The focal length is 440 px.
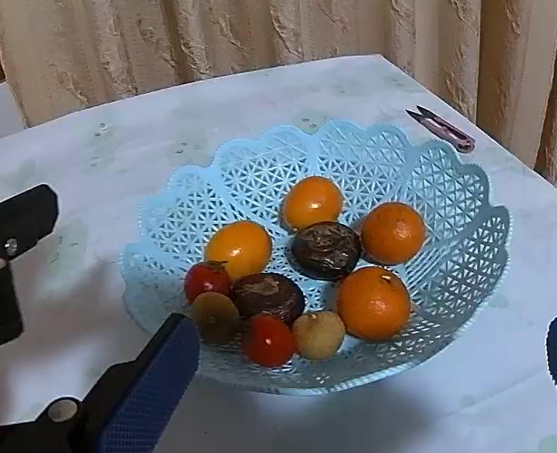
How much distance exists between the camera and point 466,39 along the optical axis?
0.738m

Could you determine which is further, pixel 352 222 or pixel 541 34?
pixel 541 34

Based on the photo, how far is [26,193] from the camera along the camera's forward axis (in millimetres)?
138

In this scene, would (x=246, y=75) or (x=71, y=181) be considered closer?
(x=71, y=181)

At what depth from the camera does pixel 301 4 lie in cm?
65.0

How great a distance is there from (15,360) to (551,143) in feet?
3.565

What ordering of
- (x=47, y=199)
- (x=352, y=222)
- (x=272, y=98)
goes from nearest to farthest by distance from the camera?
(x=47, y=199), (x=352, y=222), (x=272, y=98)

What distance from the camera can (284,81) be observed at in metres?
0.516

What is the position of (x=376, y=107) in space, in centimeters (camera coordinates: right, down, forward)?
(10.2, -12.7, 44.3)

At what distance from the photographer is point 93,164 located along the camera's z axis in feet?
1.461

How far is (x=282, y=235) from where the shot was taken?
303 mm

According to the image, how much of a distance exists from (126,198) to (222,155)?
128 mm

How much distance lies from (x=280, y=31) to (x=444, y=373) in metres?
0.620

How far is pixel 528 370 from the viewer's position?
18.9cm

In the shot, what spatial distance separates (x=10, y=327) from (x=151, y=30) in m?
0.756

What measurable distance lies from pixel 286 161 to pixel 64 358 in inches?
8.28

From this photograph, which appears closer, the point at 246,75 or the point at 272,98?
the point at 272,98

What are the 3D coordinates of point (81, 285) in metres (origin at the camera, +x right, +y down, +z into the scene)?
(-0.150, 0.045, 0.304)

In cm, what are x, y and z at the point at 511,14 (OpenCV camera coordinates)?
(45.3, -42.8, 70.8)

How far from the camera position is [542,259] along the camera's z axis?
244 mm

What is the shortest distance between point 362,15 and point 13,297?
82.9 centimetres

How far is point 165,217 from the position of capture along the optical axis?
27.5cm

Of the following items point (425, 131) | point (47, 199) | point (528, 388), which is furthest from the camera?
point (425, 131)
